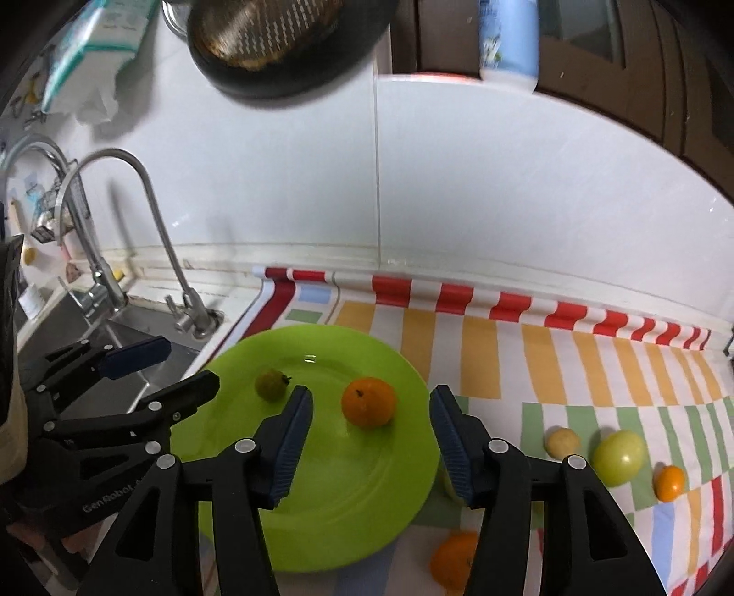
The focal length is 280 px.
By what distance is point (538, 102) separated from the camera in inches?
6.53

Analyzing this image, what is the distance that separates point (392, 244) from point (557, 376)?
22.8cm

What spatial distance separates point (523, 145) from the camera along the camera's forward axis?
199 mm

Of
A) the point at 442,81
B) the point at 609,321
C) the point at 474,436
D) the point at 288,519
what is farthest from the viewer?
the point at 609,321

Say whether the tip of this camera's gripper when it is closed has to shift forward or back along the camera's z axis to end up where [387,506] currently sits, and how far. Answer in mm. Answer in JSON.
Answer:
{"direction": "forward", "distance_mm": 24}

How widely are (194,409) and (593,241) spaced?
0.380 meters

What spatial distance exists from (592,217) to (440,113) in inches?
7.47

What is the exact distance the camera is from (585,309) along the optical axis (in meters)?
0.259

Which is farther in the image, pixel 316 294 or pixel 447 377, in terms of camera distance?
pixel 316 294

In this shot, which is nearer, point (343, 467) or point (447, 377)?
point (343, 467)

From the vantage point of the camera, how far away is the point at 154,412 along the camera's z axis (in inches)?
3.65

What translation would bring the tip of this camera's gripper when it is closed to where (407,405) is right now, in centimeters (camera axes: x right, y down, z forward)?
(2.7, 3.4, 8.4)

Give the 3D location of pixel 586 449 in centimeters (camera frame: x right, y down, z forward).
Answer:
(19.1, 11.8, 17.4)

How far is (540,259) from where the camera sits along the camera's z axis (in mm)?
269

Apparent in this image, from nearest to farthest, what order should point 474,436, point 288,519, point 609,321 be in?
point 474,436 < point 288,519 < point 609,321

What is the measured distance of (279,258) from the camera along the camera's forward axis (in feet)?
1.122

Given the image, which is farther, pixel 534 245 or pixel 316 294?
pixel 316 294

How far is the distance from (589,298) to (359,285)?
0.281m

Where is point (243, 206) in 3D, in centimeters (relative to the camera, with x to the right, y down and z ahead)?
(-16.0, -13.7, 31.2)

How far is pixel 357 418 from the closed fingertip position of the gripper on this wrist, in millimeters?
76

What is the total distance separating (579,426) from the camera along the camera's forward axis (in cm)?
19.3

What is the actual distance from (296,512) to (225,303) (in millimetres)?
291

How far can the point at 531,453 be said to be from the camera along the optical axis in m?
0.184

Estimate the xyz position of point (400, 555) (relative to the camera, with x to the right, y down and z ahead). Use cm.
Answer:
(1.9, 15.9, 13.6)

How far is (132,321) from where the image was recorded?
0.357m

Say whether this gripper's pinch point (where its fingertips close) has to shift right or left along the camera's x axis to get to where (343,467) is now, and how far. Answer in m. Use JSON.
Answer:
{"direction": "left", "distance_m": 0.021}
